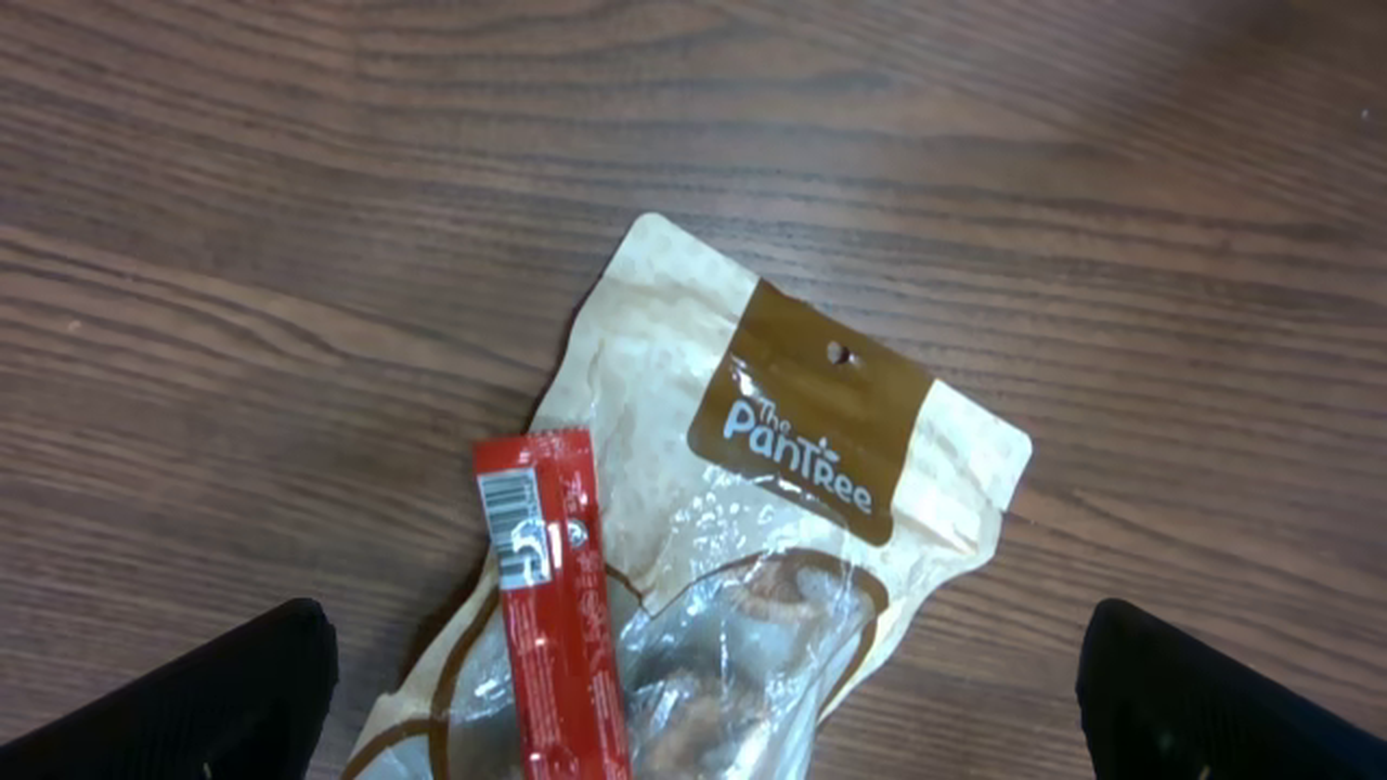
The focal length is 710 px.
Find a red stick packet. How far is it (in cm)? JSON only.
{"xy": [551, 618], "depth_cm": 19.3}
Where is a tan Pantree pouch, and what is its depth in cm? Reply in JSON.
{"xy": [802, 469], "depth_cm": 20.6}
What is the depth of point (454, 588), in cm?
21.9
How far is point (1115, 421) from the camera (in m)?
0.249
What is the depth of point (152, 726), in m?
0.064
